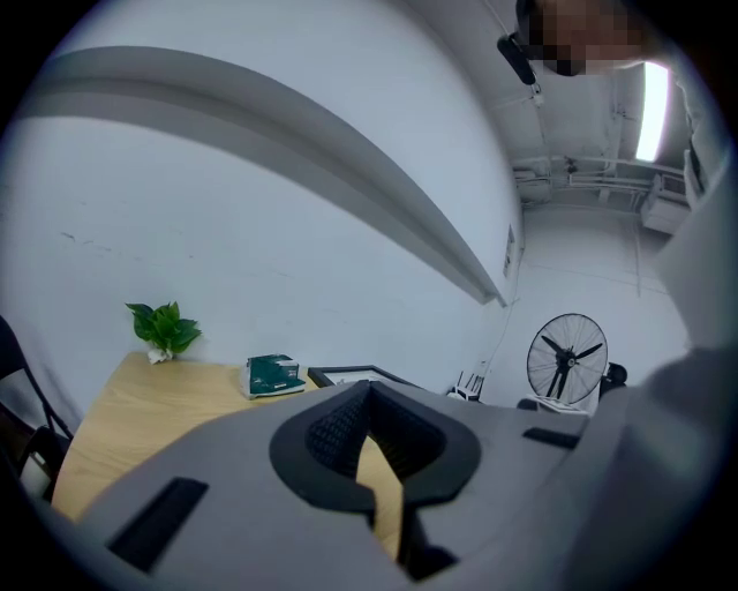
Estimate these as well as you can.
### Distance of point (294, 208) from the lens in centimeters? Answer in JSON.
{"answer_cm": 47.2}

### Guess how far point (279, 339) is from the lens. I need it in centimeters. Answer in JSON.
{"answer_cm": 52.2}

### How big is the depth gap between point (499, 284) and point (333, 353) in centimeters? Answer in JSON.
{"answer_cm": 80.2}

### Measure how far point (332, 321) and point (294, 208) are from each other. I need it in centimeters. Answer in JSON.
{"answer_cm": 40.6}

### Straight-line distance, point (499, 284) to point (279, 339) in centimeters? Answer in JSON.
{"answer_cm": 184.8}

